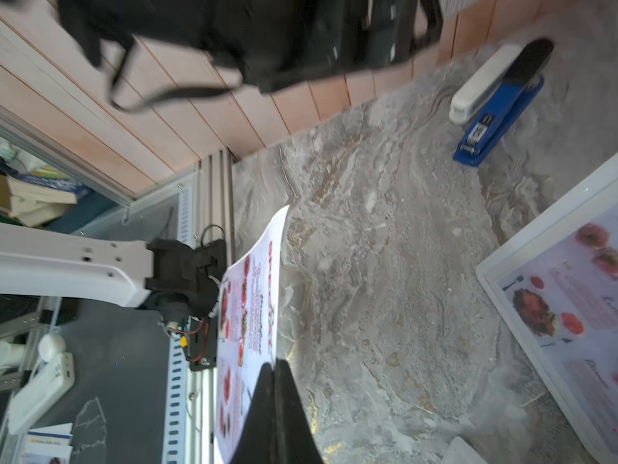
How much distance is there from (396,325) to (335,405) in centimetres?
11.4

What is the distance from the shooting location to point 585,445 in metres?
0.254

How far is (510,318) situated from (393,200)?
178mm

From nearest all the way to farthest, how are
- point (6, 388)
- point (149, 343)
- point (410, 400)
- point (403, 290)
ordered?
point (410, 400)
point (403, 290)
point (149, 343)
point (6, 388)

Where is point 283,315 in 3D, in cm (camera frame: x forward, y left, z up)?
(37.7, 3.9, -11.4)

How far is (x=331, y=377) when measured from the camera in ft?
1.078

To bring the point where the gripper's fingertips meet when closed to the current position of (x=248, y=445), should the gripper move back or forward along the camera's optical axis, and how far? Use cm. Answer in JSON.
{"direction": "back", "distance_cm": 3.6}

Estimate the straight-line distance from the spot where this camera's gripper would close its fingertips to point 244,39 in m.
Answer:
0.129

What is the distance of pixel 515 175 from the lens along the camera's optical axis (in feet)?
1.151

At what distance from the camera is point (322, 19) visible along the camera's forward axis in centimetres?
11.9

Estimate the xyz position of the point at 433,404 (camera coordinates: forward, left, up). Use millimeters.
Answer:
(291, -127, -168)

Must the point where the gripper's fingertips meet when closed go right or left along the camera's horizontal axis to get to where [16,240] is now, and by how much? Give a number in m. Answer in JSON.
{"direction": "left", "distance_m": 0.230}

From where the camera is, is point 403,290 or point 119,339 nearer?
point 403,290

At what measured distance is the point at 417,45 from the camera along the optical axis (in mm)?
127

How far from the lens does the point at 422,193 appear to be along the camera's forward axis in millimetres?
380

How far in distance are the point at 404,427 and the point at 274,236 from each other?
28.6 cm

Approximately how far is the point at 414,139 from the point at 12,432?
878mm

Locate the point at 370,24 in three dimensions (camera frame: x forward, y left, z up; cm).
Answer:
(12.5, -2.8, 9.1)

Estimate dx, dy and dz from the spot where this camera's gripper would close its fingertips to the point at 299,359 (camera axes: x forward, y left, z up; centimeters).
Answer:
(25.3, 0.3, -10.9)

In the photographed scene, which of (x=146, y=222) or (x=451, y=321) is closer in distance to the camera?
(x=451, y=321)

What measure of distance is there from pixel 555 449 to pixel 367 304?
188 millimetres

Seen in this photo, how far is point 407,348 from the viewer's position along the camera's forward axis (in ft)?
1.037

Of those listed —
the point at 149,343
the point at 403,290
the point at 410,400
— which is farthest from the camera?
the point at 149,343

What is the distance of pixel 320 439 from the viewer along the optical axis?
1.012 feet

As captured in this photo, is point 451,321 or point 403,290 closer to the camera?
point 451,321

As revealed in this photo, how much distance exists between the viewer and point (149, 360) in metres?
0.420

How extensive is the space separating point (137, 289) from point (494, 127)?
0.442 m
